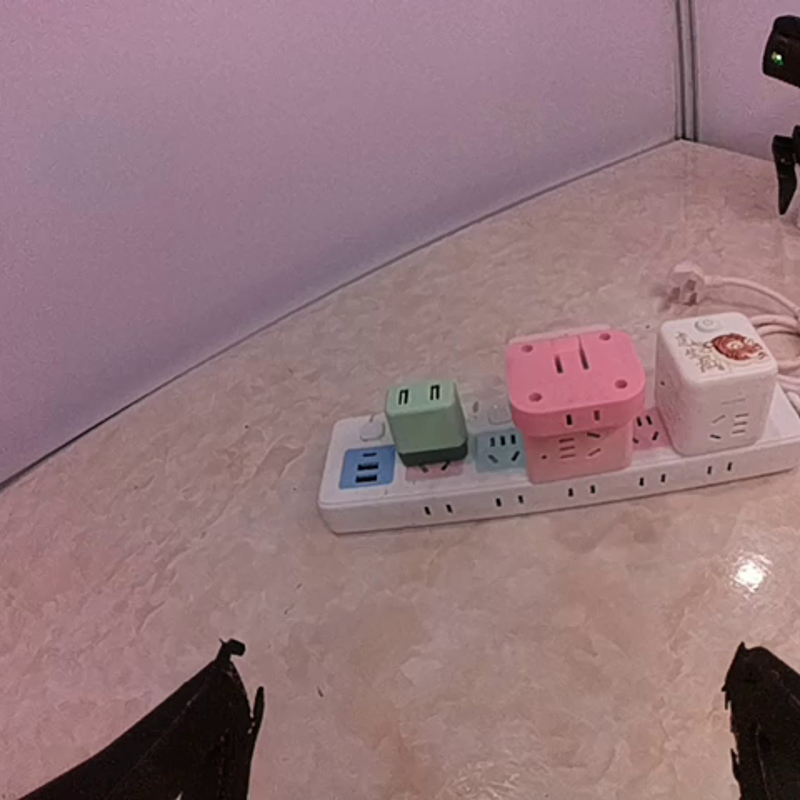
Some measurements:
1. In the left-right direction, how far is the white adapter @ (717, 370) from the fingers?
Just about 12.2 cm to the right.
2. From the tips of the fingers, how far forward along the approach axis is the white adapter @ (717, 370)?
It's 20.1 cm.
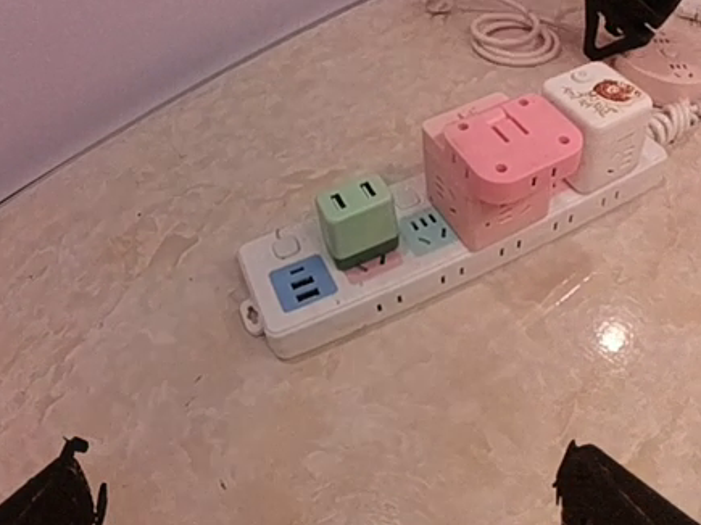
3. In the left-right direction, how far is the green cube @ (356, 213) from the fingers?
Just about 2.1 cm to the right.
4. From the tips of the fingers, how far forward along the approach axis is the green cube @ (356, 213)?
It's 21.2 cm.
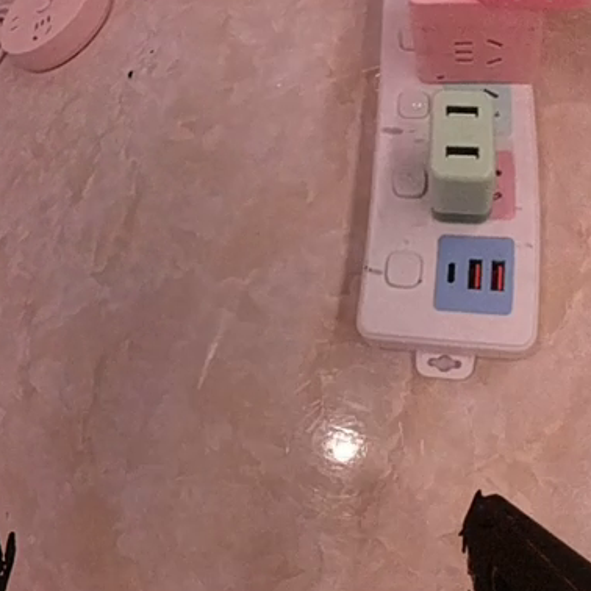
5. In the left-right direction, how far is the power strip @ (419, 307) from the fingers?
Just about 8.3 cm to the right.
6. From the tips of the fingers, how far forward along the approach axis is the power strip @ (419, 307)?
It's 13.3 cm.
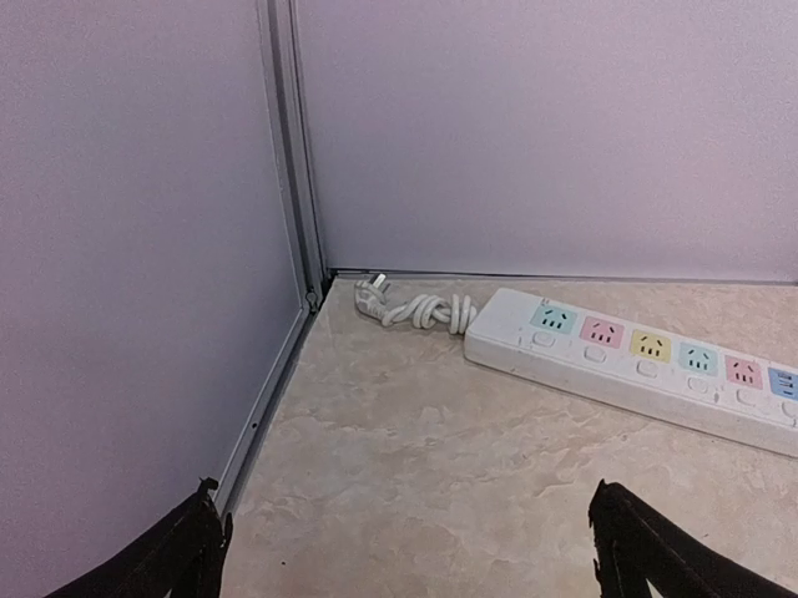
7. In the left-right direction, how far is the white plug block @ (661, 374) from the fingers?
Just about 19.0 cm to the right.
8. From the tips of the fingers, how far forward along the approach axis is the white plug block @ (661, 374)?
It's 16.4 cm.
